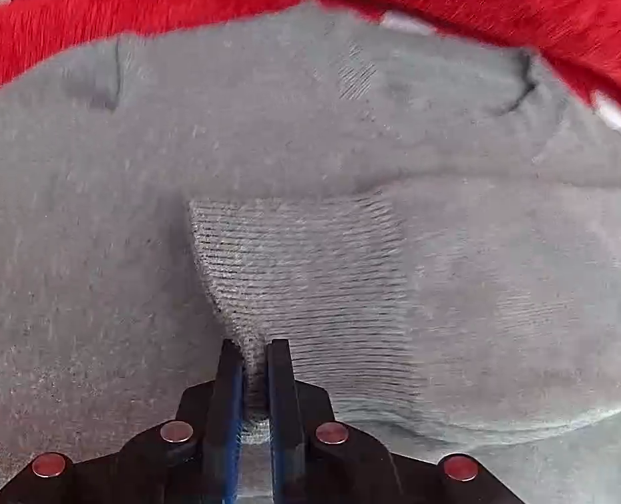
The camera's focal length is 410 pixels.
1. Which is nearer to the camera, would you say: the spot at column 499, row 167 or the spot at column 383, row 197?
The spot at column 383, row 197.
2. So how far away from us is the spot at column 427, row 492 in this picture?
About 7.0 cm.
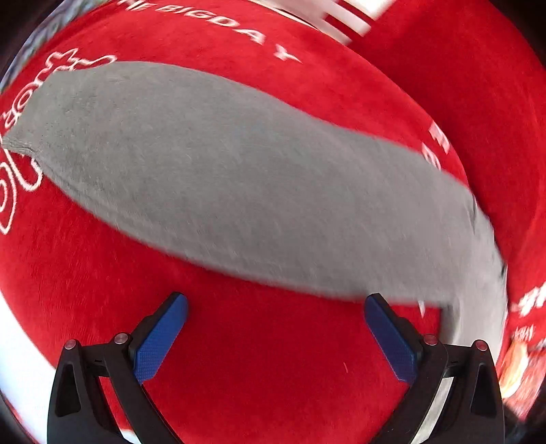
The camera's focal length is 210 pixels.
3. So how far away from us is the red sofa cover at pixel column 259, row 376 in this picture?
About 8.3 cm.
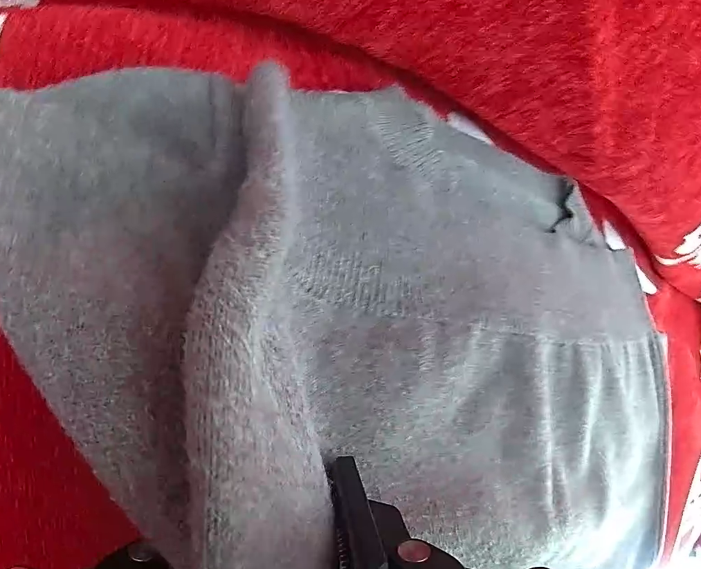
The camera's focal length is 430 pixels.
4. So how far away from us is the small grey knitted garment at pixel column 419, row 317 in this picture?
About 15.3 cm.
